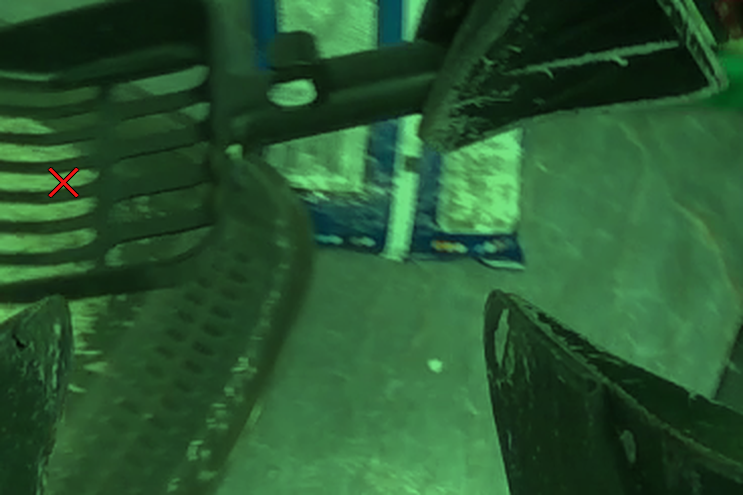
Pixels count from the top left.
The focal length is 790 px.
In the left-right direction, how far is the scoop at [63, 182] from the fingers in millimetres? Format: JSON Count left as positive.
{"left_mm": 68}
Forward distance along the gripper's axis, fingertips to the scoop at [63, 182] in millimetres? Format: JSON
{"estimate_mm": 89}
